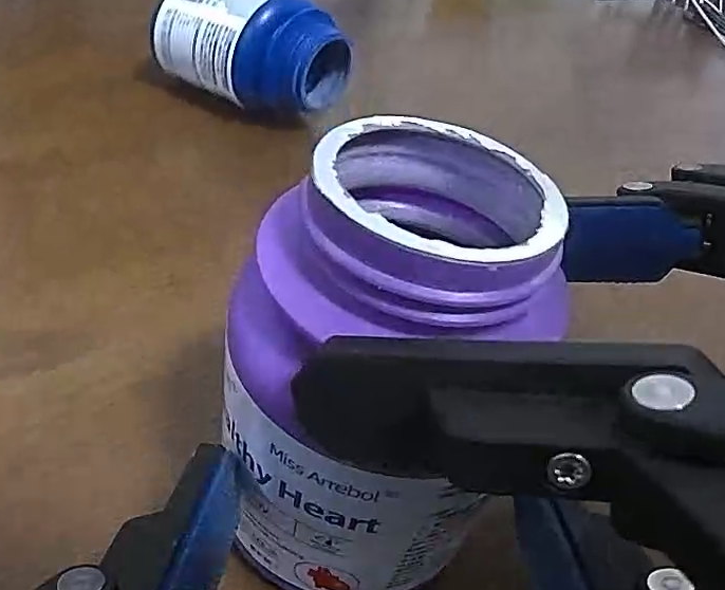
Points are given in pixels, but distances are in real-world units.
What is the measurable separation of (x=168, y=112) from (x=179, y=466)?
0.678 feet

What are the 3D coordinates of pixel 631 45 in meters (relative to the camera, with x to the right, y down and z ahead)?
(0.268, -0.249, 0.580)

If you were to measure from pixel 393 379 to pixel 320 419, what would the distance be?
0.014 meters

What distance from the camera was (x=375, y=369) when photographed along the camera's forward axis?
0.084 m

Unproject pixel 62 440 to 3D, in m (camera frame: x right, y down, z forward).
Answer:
(-0.084, 0.041, 0.167)

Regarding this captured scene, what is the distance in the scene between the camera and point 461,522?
11.8cm

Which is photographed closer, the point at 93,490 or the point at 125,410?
the point at 93,490

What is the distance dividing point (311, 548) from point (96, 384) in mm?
96

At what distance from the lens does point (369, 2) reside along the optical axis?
1.673ft

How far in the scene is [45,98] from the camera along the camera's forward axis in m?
0.311

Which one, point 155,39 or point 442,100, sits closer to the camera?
point 155,39

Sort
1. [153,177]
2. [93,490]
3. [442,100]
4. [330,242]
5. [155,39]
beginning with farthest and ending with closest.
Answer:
[442,100]
[155,39]
[153,177]
[93,490]
[330,242]

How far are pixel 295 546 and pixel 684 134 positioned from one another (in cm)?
41.6

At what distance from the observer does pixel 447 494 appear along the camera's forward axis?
105mm

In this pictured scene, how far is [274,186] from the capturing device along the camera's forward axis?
27.5 centimetres

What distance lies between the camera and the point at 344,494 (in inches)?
4.15

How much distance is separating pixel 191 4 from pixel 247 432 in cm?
25.3

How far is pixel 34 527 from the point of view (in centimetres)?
14.5

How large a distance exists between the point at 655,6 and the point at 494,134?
641 mm

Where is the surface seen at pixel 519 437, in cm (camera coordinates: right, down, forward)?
(1.8, 1.6, 7.1)

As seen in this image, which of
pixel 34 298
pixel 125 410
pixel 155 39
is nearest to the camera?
pixel 125 410

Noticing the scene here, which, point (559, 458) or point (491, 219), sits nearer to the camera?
point (559, 458)

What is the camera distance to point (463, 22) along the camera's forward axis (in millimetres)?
509
